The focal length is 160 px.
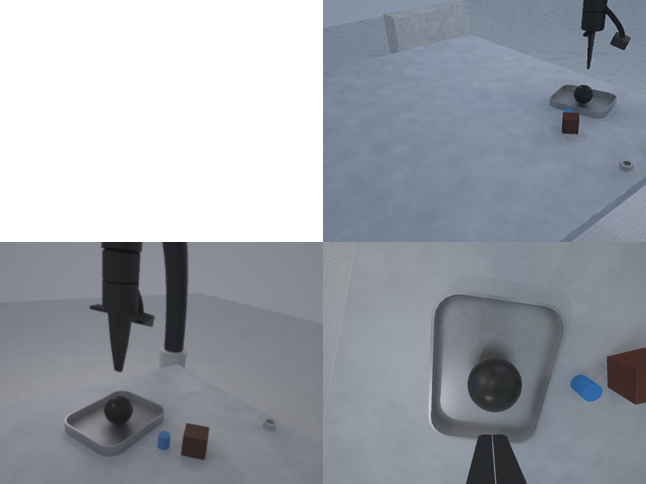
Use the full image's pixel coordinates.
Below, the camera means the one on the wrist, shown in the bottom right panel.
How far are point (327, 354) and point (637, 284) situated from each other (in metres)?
1.219

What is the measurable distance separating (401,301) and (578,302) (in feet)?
0.625

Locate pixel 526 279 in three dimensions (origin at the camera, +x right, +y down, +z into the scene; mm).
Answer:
(44, -86, 167)

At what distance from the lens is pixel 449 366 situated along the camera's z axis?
193 mm

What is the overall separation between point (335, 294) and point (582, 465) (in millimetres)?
1113

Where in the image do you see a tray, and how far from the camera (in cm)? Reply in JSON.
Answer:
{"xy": [483, 337], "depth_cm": 18.3}

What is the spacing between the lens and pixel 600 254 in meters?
0.159

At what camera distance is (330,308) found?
0.787 m

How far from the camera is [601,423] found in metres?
0.224

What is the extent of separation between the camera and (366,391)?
20.7 cm

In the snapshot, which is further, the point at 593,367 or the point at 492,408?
the point at 593,367

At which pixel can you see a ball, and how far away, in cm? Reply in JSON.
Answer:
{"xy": [494, 384], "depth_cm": 14.1}

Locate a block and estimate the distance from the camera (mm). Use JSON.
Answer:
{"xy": [628, 375], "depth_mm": 166}

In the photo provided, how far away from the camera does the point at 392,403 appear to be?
213mm

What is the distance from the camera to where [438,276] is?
0.543ft

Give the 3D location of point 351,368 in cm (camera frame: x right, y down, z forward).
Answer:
(-16.4, 0.7, 19.7)

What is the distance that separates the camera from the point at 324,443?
234mm

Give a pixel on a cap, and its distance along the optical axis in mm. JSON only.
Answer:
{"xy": [586, 388], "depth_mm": 177}

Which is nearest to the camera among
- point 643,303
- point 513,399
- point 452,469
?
point 513,399

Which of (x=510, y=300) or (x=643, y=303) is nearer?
(x=510, y=300)

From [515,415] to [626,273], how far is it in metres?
0.199
